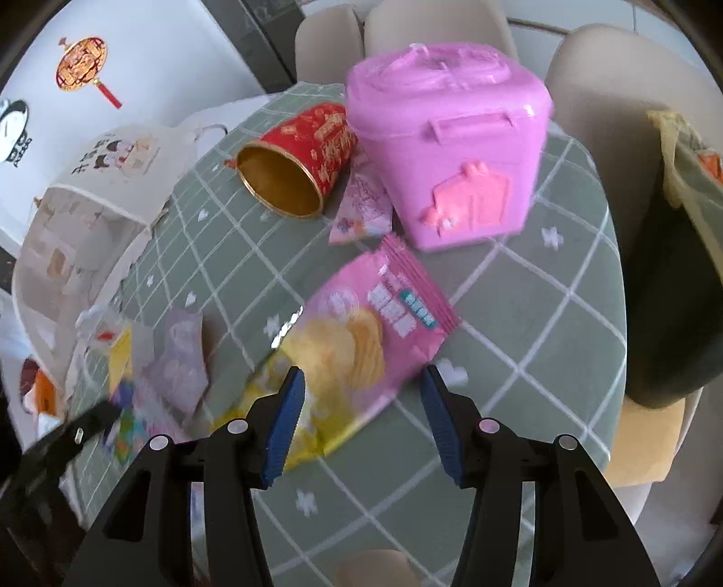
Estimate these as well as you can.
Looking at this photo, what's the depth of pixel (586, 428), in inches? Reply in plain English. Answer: It's about 3.5 inches away.
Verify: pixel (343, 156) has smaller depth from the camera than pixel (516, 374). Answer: No
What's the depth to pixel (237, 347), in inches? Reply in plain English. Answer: Depth: 6.8 inches.
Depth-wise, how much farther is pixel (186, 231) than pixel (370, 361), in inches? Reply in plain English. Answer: Approximately 5.6 inches.
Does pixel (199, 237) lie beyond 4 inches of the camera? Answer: Yes
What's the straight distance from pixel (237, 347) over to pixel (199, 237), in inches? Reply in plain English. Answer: 5.9 inches
